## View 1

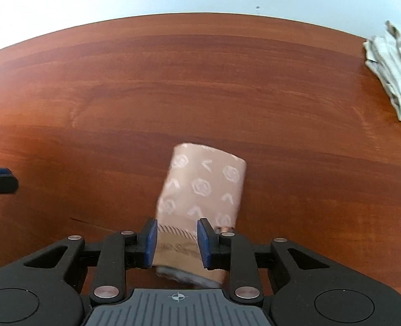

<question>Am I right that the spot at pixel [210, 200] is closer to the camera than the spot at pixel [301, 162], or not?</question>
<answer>yep</answer>
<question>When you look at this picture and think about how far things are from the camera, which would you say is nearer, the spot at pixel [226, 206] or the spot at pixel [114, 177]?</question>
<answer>the spot at pixel [226, 206]</answer>
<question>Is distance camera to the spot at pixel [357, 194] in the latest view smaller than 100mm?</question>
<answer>nope</answer>
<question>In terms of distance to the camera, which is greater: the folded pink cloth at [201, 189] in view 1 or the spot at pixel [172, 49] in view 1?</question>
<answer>the spot at pixel [172, 49] in view 1</answer>
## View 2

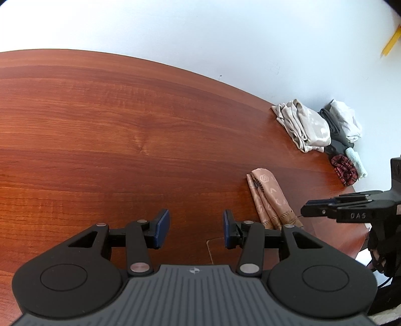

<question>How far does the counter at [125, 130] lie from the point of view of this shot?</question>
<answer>approximately 281mm</answer>
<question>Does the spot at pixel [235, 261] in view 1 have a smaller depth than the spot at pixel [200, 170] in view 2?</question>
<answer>yep</answer>
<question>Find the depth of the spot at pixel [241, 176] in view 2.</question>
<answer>approximately 347mm</answer>
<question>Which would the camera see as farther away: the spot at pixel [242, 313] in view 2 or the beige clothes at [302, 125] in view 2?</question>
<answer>the beige clothes at [302, 125] in view 2</answer>
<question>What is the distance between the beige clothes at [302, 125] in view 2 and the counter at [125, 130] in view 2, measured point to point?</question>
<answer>approximately 584mm</answer>
